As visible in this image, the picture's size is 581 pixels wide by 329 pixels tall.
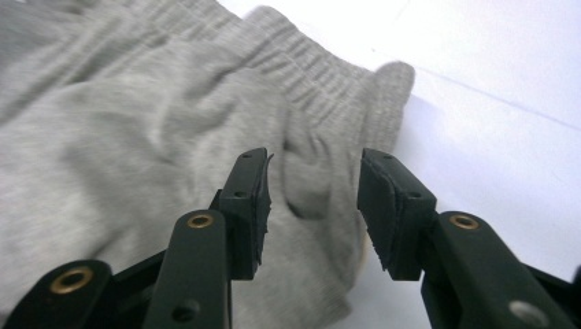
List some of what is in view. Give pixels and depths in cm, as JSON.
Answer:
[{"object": "ribbed waistband", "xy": [322, 70], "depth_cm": 18.3}]

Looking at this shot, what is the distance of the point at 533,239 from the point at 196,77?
7.81 inches

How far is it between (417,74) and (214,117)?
0.12 m

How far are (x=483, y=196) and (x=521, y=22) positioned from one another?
0.406ft

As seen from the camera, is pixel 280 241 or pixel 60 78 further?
pixel 60 78

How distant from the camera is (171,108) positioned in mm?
181

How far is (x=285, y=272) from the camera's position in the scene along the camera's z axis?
4.59 inches

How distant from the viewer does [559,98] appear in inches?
6.30

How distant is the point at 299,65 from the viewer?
18.7cm

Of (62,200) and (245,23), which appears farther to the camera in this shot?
(245,23)

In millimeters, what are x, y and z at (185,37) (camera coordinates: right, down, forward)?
(-73, -89, 208)

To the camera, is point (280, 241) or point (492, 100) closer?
point (280, 241)

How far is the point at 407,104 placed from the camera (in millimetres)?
167

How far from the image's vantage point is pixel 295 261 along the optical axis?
0.393 feet

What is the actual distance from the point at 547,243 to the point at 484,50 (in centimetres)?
11.4

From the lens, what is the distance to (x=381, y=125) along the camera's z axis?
6.19 inches

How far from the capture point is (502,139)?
15.3 centimetres

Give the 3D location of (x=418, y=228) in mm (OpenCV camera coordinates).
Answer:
(32, 16, 75)
